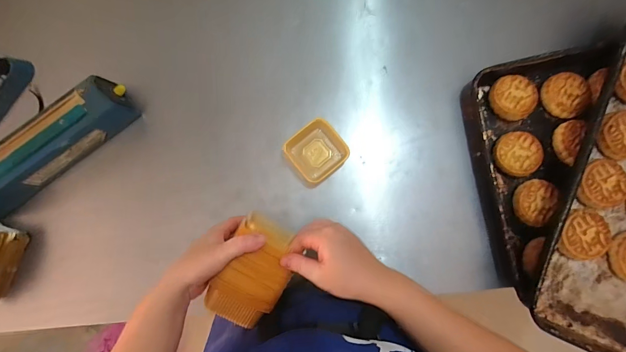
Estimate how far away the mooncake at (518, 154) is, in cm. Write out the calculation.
Edge pixels: (493, 154), (544, 154)
Real size: about 8.8 cm
Apparent size = 544 - 493 = 51 px
Focal length: about 320 px
Distance from the camera = focal length * real size / apparent size = 320 * 8.8 / 51 = 55.2 cm
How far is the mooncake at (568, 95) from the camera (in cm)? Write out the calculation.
Edge pixels: (539, 95), (590, 95)
Real size: about 8.9 cm
Apparent size = 590 - 539 = 51 px
Distance from the camera = focal length * real size / apparent size = 320 * 8.9 / 51 = 55.8 cm
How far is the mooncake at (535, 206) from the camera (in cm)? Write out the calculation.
Edge pixels: (535, 178), (535, 227)
Real size: about 8.0 cm
Apparent size = 227 - 178 = 49 px
Distance from the camera = focal length * real size / apparent size = 320 * 8.0 / 49 = 52.2 cm
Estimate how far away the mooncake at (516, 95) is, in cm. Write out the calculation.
Edge pixels: (488, 98), (538, 98)
Real size: about 8.8 cm
Apparent size = 538 - 488 = 50 px
Distance from the camera = focal length * real size / apparent size = 320 * 8.8 / 50 = 56.3 cm
